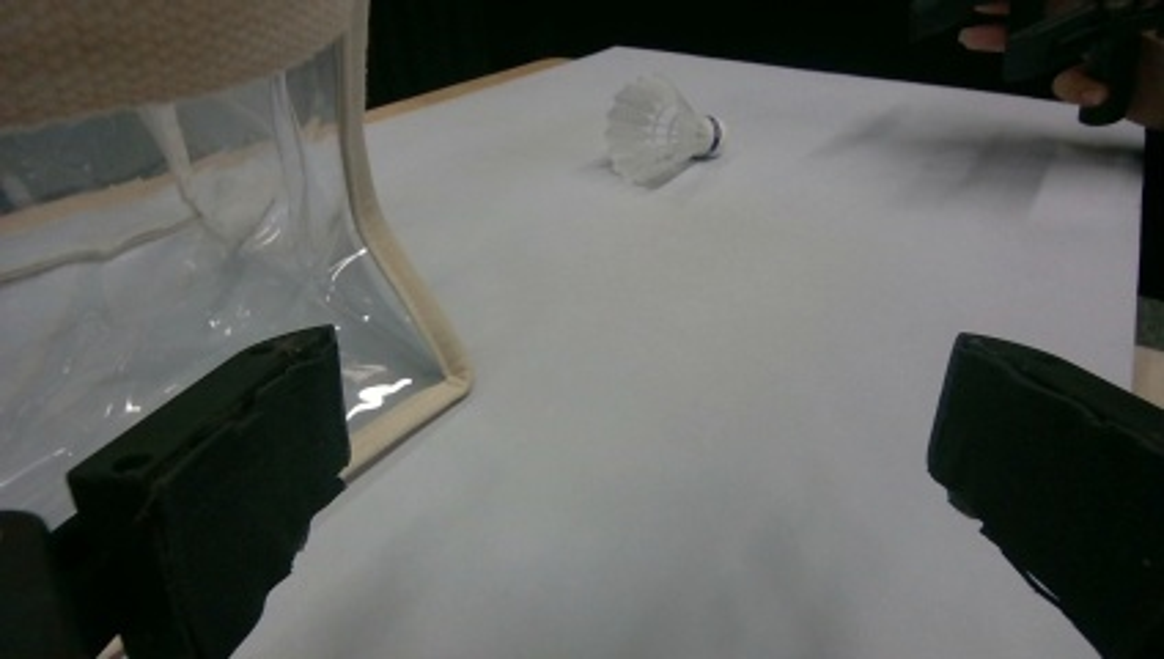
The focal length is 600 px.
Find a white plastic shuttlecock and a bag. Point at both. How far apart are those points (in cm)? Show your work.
White plastic shuttlecock: at (660, 135), depth ≈ 36.5 cm
Bag: at (196, 237), depth ≈ 32.2 cm
Gap in the image plane ≈ 26.7 cm
Depth gap = 36.5 − 32.2 = 4.3 cm
Straight-line distance = √(gap in the image plane² + depth gap²) = √(26.7² + 4.3²) = 27.0 cm
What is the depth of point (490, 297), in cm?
26.8
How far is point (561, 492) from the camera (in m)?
0.180
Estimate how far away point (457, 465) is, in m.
0.189
